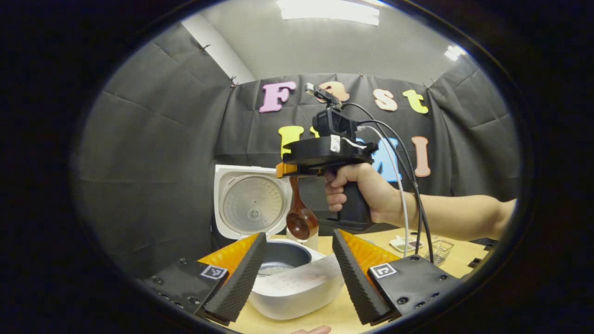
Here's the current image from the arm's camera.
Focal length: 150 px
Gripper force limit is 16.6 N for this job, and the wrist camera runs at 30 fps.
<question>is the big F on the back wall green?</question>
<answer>No, the F on the wall is pinkish-purple.</answer>
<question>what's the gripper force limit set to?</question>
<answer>16.6 N</answer>
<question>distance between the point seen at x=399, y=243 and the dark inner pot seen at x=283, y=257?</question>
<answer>About 591 millimetres.</answer>
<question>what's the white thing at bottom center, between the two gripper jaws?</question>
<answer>It's a white rice cooker with its lid open.</answer>
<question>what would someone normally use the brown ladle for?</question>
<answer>It's normally used for scooping and serving food such as soup or rice.</answer>
